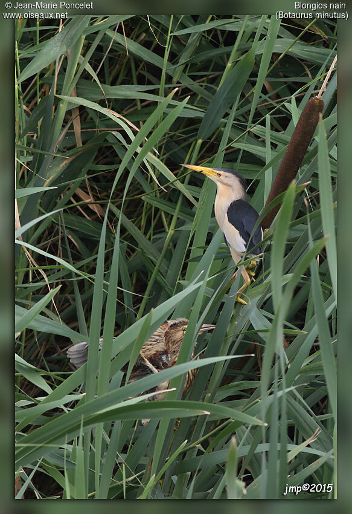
Camera distance of the adult little bittern at pixel (235, 218)?
Answer:
Approx. 105.6 centimeters
For the spot at (64, 367) and the spot at (144, 411), whose distance to the camera is larger?
Answer:
The spot at (64, 367)
Depth to the spot at (252, 161), please.
Answer:
Approx. 115.2 centimeters
